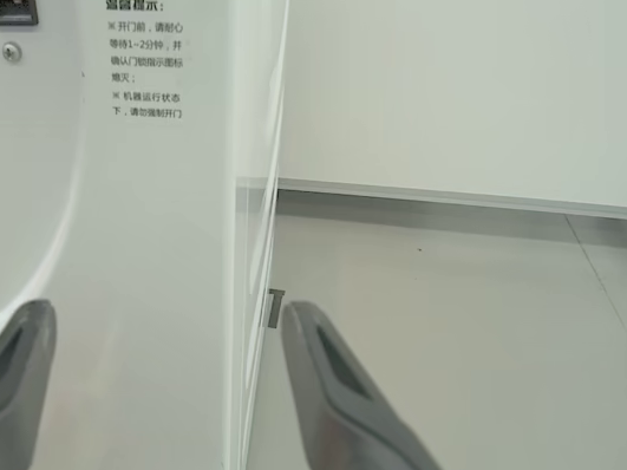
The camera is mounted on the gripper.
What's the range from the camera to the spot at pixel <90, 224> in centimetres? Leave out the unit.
24.3
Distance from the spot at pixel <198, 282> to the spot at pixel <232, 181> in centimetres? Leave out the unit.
5.4
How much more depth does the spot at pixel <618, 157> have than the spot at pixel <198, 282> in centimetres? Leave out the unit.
63.1
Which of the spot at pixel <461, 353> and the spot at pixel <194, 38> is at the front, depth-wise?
spot at pixel <194, 38>
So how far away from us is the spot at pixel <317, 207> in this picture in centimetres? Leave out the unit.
98.7
